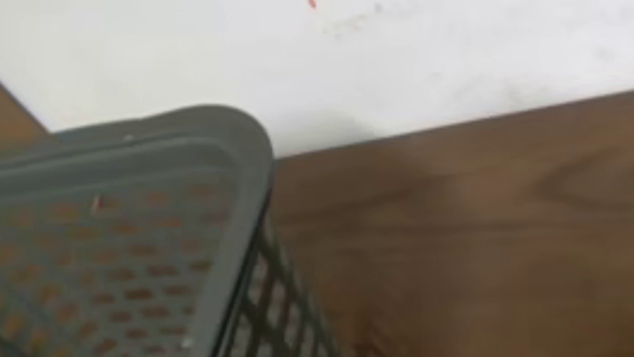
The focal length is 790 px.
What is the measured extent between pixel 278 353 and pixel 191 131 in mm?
130

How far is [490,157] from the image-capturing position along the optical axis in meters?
0.712

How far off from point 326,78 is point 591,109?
0.813 ft

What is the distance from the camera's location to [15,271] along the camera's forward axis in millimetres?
568

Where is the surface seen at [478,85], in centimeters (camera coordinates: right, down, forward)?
(15.1, -8.6, 72.1)

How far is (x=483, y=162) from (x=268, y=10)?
233 mm

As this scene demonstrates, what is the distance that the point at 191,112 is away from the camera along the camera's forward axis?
45.2cm

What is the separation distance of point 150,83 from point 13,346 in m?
0.309

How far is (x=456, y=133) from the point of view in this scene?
0.752m

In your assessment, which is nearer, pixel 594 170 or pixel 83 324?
pixel 83 324

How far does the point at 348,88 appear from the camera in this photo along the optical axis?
29.74 inches

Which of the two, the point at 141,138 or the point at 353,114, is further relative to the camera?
the point at 353,114

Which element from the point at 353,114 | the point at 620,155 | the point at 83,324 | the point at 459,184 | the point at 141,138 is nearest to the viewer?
the point at 141,138

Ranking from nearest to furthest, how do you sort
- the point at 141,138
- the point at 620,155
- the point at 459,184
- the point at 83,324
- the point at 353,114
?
1. the point at 141,138
2. the point at 83,324
3. the point at 620,155
4. the point at 459,184
5. the point at 353,114

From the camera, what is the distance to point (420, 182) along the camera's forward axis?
730mm

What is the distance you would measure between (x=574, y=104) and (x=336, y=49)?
0.737 ft

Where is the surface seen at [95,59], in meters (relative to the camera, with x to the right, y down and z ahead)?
(-0.207, -0.112, 0.789)

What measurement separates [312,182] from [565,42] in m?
0.281

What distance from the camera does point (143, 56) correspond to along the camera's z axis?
2.551ft

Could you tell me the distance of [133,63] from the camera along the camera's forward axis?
2.576ft

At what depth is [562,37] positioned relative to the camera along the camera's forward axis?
2.180 feet

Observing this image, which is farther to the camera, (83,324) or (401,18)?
(401,18)

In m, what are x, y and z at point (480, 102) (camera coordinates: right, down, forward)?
(0.156, -0.072, 0.735)
